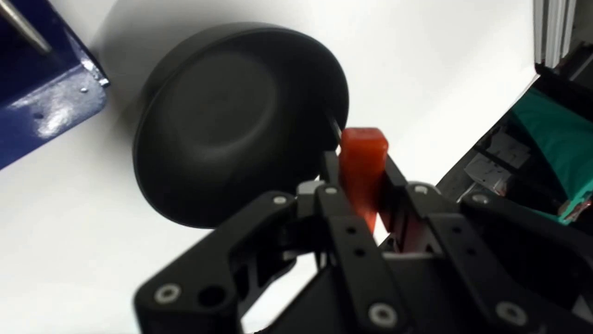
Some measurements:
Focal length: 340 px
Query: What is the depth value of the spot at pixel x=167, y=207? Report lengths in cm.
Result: 24.3 centimetres
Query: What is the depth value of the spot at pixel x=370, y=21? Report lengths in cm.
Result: 33.8 centimetres
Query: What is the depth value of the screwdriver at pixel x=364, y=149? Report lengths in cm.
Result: 14.5 centimetres
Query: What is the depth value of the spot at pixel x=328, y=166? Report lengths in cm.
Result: 15.7 centimetres
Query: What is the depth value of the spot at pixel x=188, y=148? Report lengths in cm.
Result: 28.9 centimetres
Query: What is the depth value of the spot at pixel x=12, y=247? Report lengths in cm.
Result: 26.9 centimetres
